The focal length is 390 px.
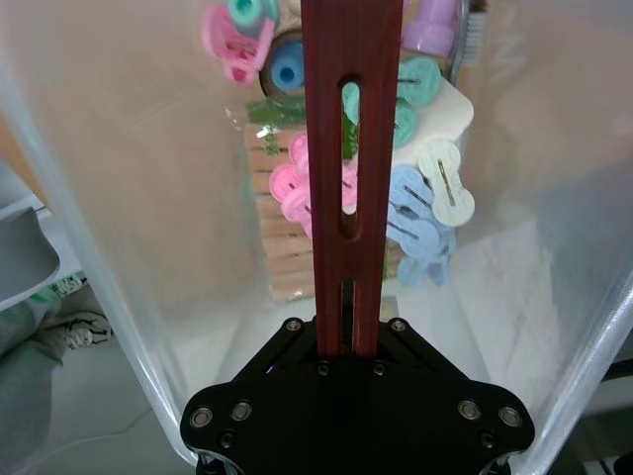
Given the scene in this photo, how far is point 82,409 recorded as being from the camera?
1.49 metres

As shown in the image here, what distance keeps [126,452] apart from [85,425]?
22.5 centimetres

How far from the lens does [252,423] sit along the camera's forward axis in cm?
10.7

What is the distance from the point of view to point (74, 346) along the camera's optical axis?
117.8 cm

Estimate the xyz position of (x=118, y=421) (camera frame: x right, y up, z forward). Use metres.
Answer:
(-0.777, -0.722, 1.520)

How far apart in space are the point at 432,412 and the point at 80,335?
131.4 cm

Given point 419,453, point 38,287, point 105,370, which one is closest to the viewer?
point 419,453

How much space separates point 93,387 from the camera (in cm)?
141.0

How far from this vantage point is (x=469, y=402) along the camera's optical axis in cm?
11.2

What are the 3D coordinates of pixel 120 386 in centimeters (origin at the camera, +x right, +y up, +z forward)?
(-70.9, -53.9, 140.3)

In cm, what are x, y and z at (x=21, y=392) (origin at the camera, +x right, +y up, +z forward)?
(-77.0, -40.4, 100.9)

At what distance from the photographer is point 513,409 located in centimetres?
10.9

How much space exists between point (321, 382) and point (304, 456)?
0.02 metres

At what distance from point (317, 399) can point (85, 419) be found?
1.81m

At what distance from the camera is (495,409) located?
10.9cm

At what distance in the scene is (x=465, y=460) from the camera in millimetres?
96

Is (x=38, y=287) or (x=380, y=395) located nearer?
(x=380, y=395)

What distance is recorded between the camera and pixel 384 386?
11.7cm

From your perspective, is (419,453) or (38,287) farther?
(38,287)

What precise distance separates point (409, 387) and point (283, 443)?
4.1cm

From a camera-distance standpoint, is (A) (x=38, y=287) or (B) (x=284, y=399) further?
(A) (x=38, y=287)

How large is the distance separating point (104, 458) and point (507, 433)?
6.747ft

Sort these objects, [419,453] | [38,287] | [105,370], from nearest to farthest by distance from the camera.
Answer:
[419,453], [38,287], [105,370]
